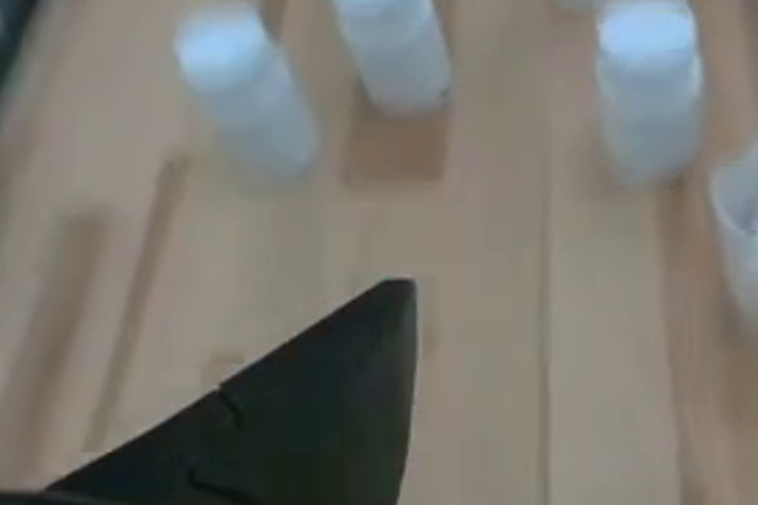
<question>Is the bottle at column 242, row 81 thinner than 2.3 inches in width?
A) Yes
B) No</question>
<answer>A</answer>
<question>Tell me which way the bottle at column 242, row 81 should move sideways to be centred in the frame.
A) right
B) left</question>
<answer>A</answer>
